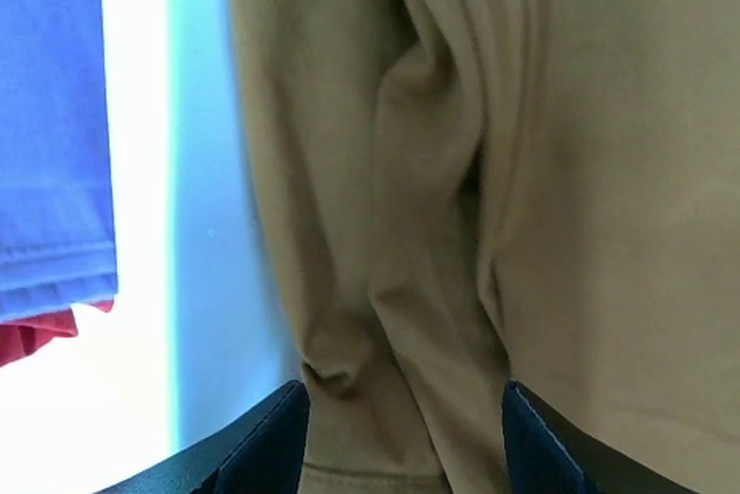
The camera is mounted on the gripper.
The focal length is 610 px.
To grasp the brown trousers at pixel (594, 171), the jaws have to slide right.
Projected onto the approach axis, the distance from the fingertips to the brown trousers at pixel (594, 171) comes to 5 centimeters.
